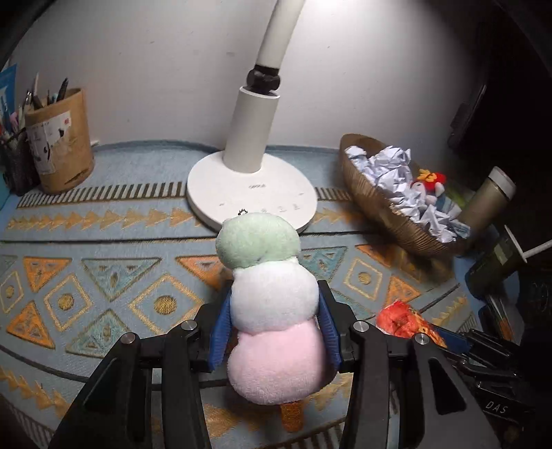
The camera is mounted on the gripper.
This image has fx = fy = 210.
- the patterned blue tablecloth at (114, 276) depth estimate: 14.3 cm
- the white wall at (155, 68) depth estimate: 18.2 cm
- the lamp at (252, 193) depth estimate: 23.4 cm
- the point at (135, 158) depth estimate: 24.7 cm
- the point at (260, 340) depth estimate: 8.7 cm
